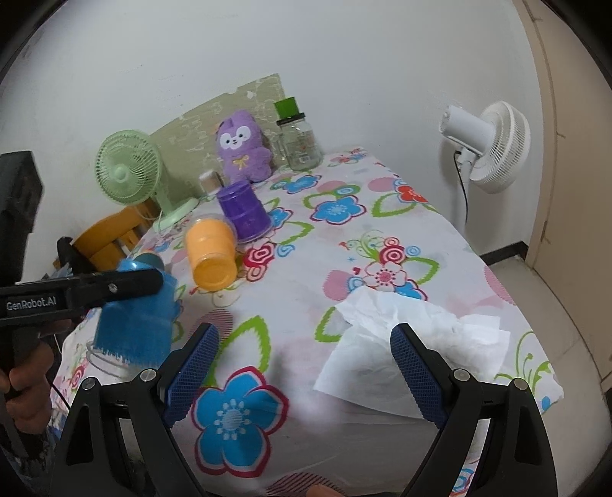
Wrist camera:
Q1. The jar at (298, 142) is how far from the camera? No need to be exact.
A1. 509 mm

Q2. Camera-to-crumpled white tissue at (440, 330) range? No need to be exact.
A2. 141 mm

Q3. What is the true 3D distance from the spot at pixel (288, 114) to the spot at pixel (269, 278)? No need to be exact.
A3. 419 mm

Q4. What's the straight distance from the spot at pixel (272, 212) over to the spot at pixel (213, 405)? No need to be exact.
A4. 318 mm

Q5. Let me know the depth of the plush toy at (243, 147). No need to be exact.
A5. 552 mm

